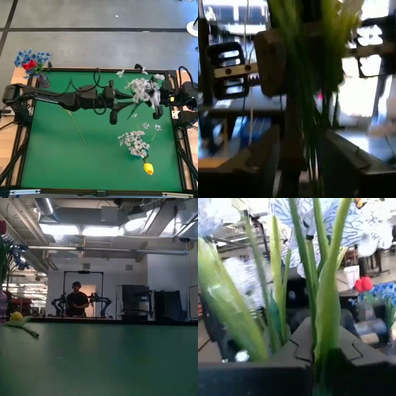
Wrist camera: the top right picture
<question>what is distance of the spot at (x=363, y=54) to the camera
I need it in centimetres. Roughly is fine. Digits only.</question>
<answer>18</answer>
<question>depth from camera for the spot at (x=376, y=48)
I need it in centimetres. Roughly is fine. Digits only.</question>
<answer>18</answer>
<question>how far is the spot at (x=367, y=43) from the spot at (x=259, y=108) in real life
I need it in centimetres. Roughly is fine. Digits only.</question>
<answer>75</answer>
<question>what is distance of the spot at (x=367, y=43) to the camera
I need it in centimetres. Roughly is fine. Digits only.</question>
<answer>18</answer>
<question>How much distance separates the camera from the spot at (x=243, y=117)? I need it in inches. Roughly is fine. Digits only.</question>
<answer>35</answer>
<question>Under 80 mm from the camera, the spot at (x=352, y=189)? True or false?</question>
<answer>true</answer>
